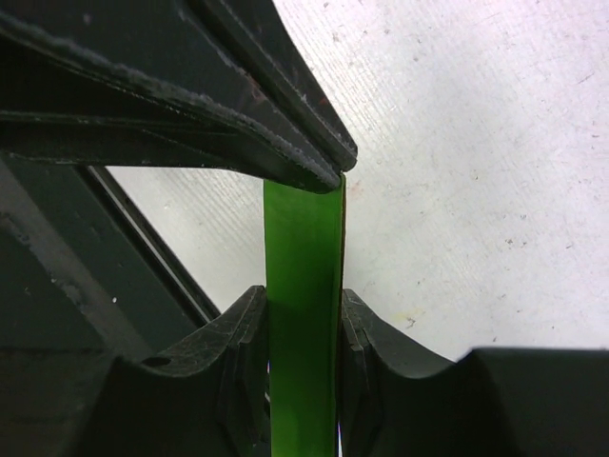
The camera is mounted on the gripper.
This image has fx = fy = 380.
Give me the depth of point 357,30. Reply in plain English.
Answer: The estimated depth of point 357,30 from the camera is 22.2 centimetres.
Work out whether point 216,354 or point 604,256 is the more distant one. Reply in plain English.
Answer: Looking at point 216,354 and point 604,256, the one further back is point 604,256.
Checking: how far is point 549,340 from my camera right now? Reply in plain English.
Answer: The photo places point 549,340 at a depth of 26.1 centimetres.
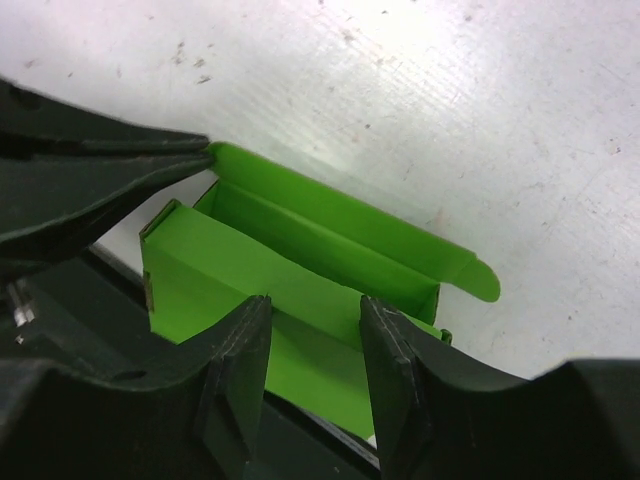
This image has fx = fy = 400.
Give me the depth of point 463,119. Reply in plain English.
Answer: The estimated depth of point 463,119 from the camera is 17.1 centimetres.
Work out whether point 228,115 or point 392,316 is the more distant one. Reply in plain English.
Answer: Looking at point 228,115 and point 392,316, the one further back is point 228,115.
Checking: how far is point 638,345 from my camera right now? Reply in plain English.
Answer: The photo places point 638,345 at a depth of 18.1 centimetres.
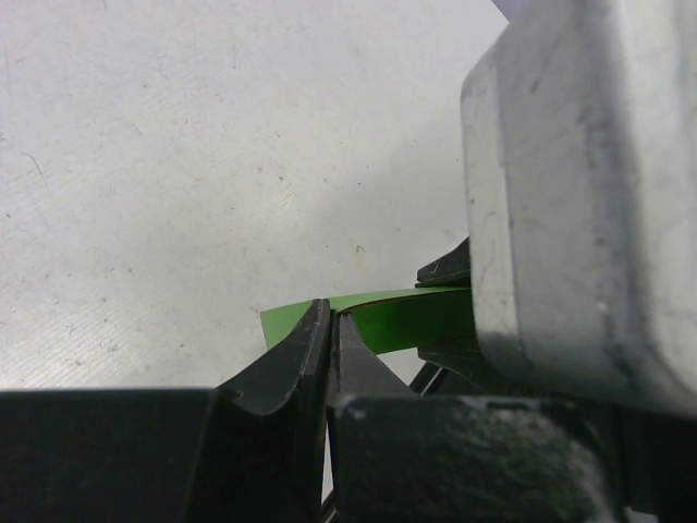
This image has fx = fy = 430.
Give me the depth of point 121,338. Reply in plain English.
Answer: The estimated depth of point 121,338 from the camera is 26.2 centimetres.
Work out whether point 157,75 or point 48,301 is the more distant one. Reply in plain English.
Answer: Looking at point 157,75 and point 48,301, the one further back is point 157,75.
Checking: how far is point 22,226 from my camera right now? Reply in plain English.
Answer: The photo places point 22,226 at a depth of 25.6 centimetres.
